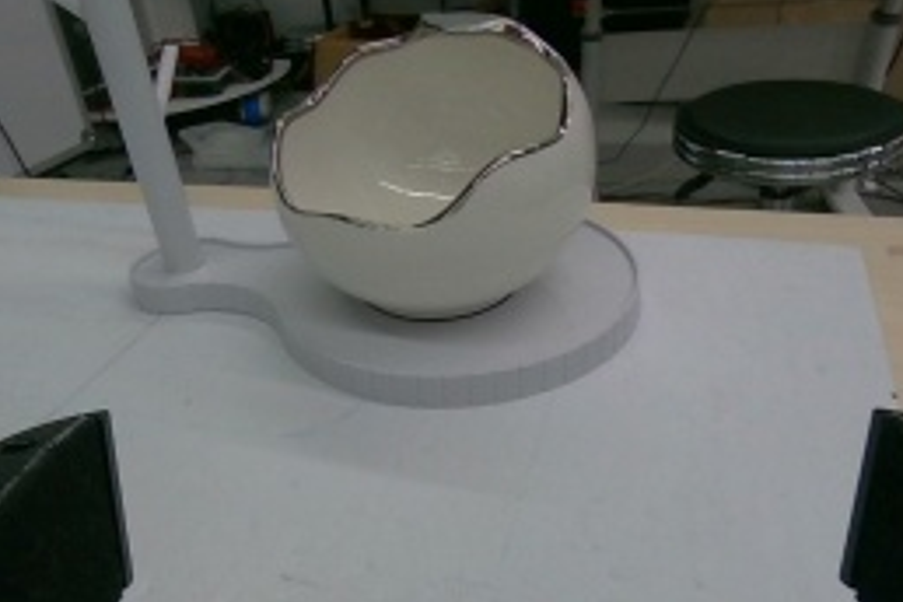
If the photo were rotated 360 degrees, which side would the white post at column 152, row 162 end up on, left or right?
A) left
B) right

A

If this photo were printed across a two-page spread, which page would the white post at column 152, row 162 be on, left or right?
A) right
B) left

B

